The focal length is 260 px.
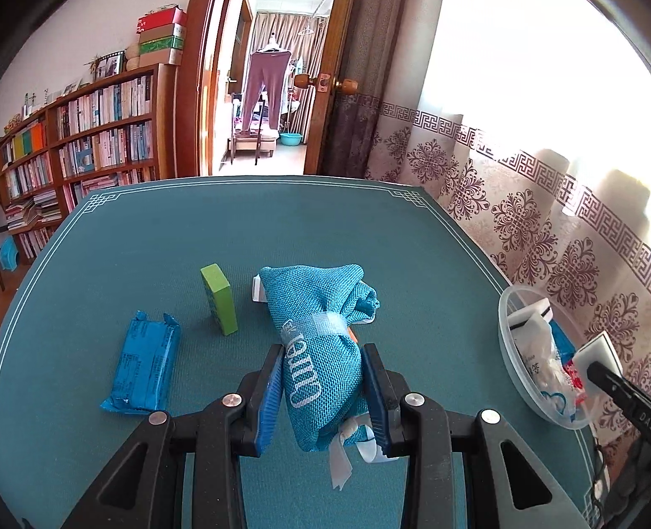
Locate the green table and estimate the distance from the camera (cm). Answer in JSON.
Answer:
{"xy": [157, 232], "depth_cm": 30.2}

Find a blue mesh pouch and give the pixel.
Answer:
(320,333)

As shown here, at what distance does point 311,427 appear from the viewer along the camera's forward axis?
8.7 centimetres

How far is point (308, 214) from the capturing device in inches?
15.43

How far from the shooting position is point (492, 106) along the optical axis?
361 millimetres

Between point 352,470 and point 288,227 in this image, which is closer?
point 352,470

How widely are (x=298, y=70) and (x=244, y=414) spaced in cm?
467.8

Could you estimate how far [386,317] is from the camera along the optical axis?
26.0cm

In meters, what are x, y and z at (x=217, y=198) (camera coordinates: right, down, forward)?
(-0.177, -0.111, 0.389)

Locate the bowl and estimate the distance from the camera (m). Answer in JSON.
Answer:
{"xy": [508, 350], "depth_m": 0.206}

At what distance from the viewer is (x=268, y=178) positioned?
1.542 feet

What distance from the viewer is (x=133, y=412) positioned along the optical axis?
123mm

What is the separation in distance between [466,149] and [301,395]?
0.616 meters

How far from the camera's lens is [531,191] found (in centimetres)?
38.5

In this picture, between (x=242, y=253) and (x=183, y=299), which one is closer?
(x=183, y=299)

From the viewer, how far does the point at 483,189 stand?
1.414ft

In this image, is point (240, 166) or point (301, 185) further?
point (240, 166)

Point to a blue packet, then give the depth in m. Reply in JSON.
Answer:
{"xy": [146, 362], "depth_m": 0.152}

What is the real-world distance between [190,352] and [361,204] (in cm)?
36.4

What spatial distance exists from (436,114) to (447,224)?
0.367 meters

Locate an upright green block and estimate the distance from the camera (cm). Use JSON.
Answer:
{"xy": [219, 299], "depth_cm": 18.0}

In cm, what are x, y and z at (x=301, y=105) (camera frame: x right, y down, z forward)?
(-38.7, -265.5, 368.7)
